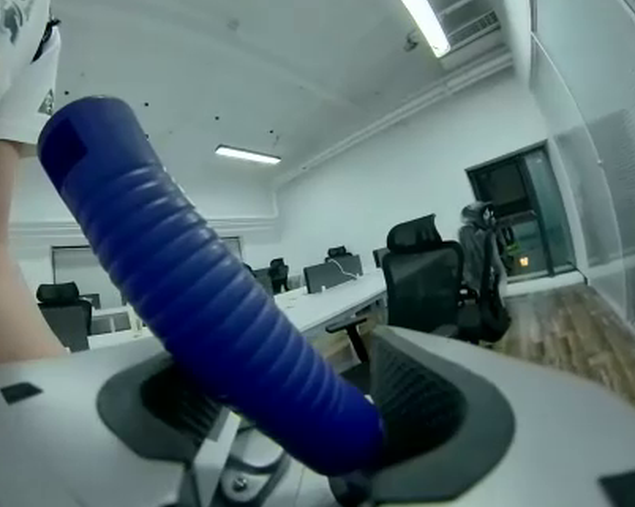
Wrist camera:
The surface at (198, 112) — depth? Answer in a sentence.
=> Looking through the camera, the surface at (198, 112) is about 2.97m away.
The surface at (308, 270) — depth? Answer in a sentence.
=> Looking through the camera, the surface at (308, 270) is about 2.15m away.
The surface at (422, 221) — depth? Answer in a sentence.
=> Looking through the camera, the surface at (422, 221) is about 1.25m away.
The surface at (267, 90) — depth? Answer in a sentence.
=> Looking through the camera, the surface at (267, 90) is about 2.91m away.
